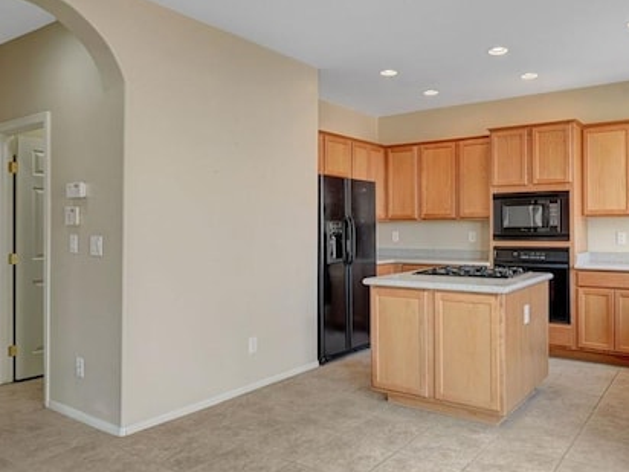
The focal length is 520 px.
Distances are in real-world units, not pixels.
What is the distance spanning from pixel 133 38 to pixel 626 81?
4.50 meters

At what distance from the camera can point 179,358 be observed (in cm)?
363

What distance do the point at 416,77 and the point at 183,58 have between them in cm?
232

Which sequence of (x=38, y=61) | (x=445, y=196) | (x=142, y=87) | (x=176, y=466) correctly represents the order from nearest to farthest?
(x=176, y=466) < (x=142, y=87) < (x=38, y=61) < (x=445, y=196)

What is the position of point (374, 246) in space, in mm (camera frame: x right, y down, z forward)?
(658, 113, 5493)

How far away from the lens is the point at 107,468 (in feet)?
9.44

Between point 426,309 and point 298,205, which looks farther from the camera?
point 298,205

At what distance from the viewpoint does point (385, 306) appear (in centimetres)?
362

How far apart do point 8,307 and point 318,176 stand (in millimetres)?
2791

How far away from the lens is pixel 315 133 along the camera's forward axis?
473 centimetres

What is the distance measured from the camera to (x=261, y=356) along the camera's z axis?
421 cm

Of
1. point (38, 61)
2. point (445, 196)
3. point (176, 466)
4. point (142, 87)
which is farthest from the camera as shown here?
point (445, 196)

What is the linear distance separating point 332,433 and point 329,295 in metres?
1.81

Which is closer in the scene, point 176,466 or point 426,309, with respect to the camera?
point 176,466

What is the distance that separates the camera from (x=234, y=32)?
12.9 ft

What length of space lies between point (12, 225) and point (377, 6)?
3460 millimetres

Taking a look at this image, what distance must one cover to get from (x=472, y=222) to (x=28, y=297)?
4.54 metres

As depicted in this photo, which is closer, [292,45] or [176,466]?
[176,466]

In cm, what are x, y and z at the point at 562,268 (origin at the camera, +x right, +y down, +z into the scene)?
(240, 31, 475)

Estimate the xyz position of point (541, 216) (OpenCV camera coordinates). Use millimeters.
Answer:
(2251, -196, 4880)

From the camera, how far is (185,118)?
364 centimetres

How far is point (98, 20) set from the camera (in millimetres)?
3184

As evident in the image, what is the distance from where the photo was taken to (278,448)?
9.85 ft
